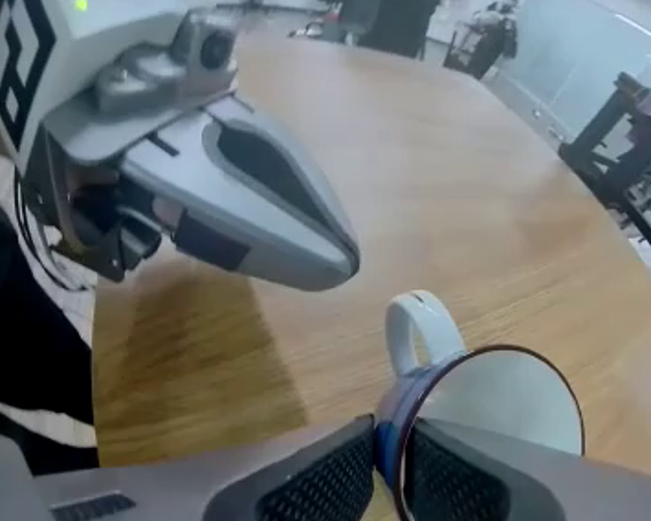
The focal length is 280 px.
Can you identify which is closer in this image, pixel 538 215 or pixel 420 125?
pixel 538 215

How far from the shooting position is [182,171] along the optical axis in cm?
9.7

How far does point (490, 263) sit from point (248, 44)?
63.2 centimetres

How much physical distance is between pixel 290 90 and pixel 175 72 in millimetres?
350

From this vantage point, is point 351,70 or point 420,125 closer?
point 420,125

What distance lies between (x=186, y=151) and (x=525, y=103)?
18.761ft

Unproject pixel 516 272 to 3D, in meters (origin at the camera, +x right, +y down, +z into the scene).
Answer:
(0.199, 0.010, 0.245)

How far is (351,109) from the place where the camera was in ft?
1.285

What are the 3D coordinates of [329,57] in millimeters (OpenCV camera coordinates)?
(-11, -427, 525)

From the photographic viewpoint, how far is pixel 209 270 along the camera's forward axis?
20.8 cm

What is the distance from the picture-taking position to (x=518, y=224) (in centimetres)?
29.5

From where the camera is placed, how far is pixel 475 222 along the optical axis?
28.2 centimetres

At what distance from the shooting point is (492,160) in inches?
15.07

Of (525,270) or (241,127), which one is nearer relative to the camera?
(241,127)

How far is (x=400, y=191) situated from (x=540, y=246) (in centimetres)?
19.3

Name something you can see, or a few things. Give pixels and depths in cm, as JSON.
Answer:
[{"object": "wall", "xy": [395, 454], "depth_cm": 8.2}]

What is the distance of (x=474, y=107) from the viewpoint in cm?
52.4

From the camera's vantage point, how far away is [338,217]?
133 mm
